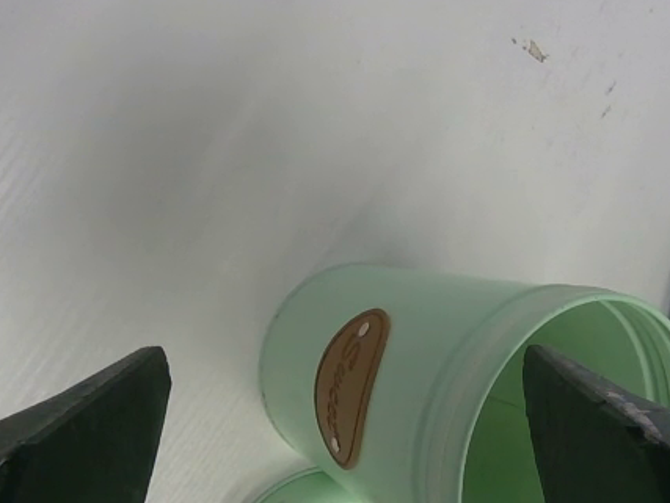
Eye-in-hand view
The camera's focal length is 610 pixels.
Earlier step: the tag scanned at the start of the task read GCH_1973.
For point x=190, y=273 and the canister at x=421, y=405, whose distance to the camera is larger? Point x=190, y=273.
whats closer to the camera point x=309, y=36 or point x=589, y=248 Point x=309, y=36.
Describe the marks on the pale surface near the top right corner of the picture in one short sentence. There are a few small brownish and dark chips or scuffs on the surface.
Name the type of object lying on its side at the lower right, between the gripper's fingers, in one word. Canister
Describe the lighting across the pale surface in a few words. Dim and uneven, with soft shadows
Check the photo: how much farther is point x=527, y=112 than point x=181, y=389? 0.082m.
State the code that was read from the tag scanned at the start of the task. The tag read GCH_1973.
